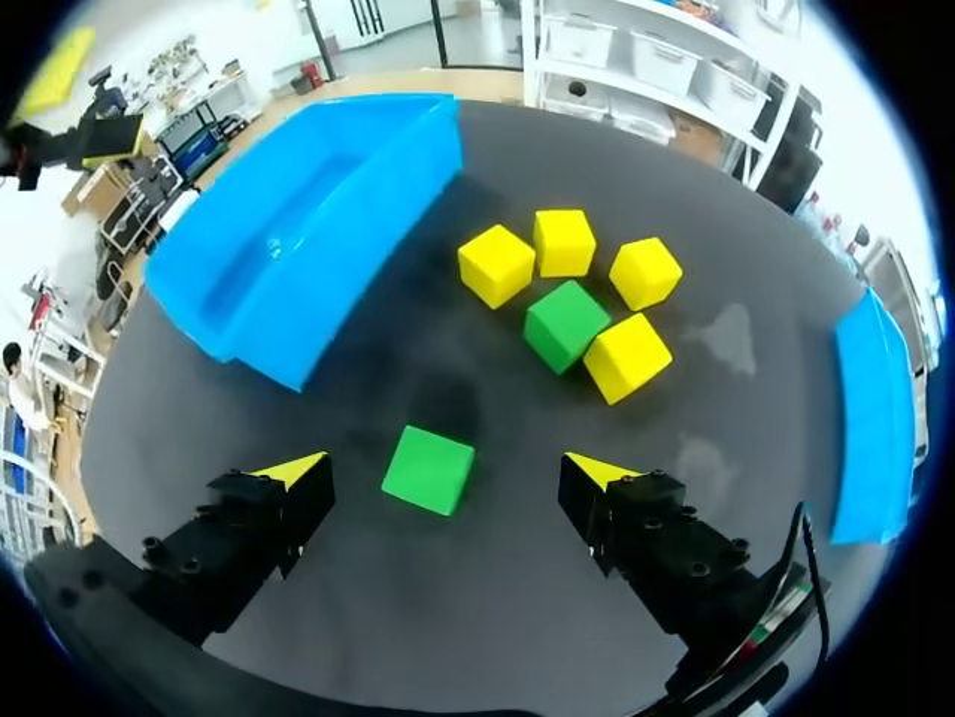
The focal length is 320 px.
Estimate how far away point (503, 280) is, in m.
0.154
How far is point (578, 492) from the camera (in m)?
0.089
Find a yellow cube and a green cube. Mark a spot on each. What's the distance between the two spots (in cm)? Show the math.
Yellow cube: at (628, 354), depth ≈ 12.5 cm
Green cube: at (561, 324), depth ≈ 13.6 cm
Offset across the image ≈ 3.2 cm
Depth offset = 13.6 - 12.5 = 1.1 cm
Total distance = √(offset across the image² + depth offset²) = √(3.2² + 1.1²) = 3.4 cm
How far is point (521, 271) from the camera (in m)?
0.161
